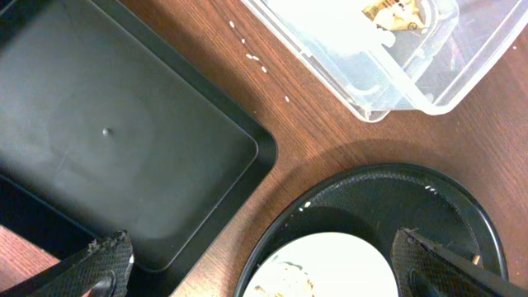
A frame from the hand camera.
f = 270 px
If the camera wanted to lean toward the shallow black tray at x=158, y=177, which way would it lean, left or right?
left
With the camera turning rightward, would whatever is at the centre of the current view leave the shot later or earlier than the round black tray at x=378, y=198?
earlier
